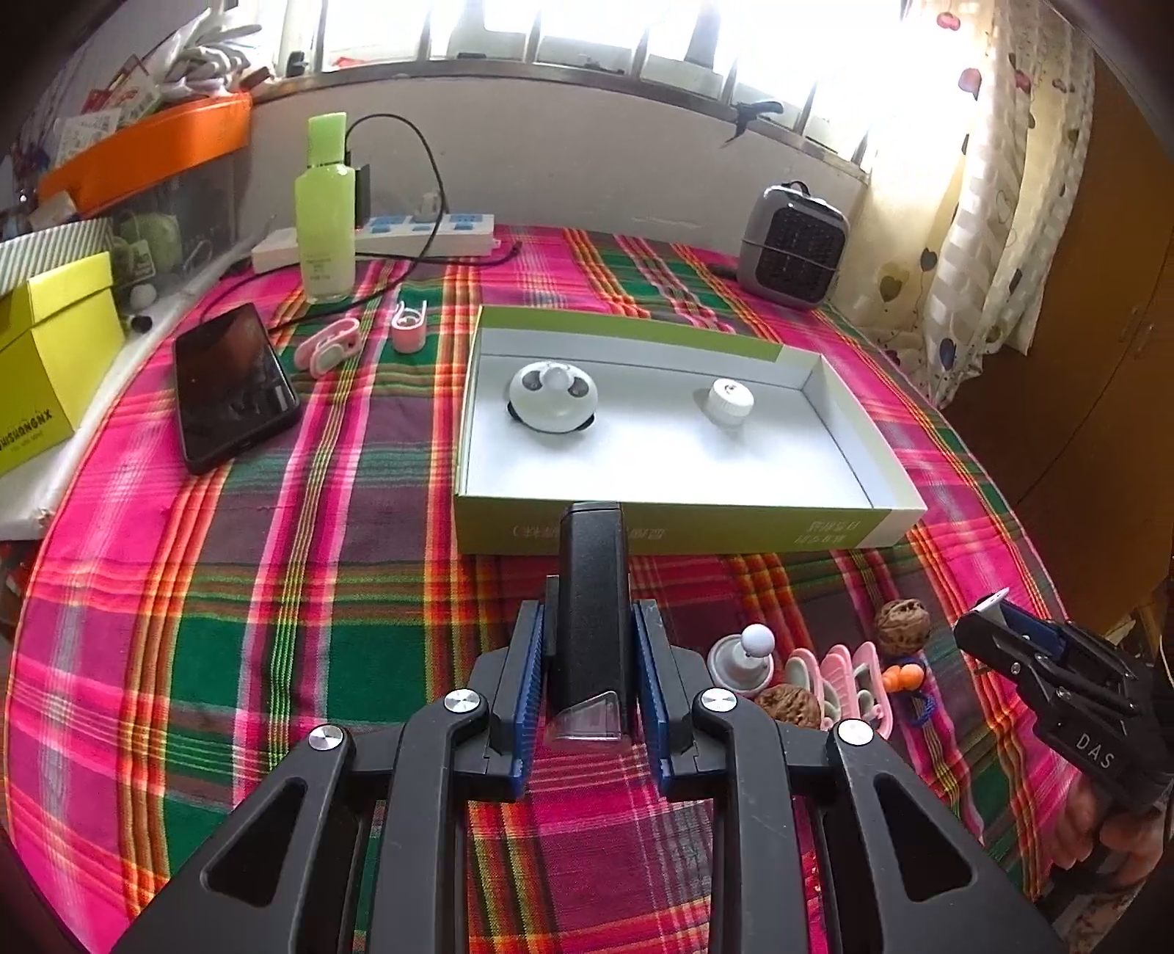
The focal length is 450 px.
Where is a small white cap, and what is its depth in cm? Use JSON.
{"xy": [728, 401], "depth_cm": 24.7}
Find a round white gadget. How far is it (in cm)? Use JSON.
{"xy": [552, 397], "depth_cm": 22.3}
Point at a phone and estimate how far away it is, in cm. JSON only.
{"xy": [228, 382], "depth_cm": 20.3}
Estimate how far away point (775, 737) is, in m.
0.067
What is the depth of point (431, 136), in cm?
40.8
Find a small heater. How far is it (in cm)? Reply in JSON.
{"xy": [793, 246], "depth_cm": 39.3}
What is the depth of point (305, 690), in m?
0.127
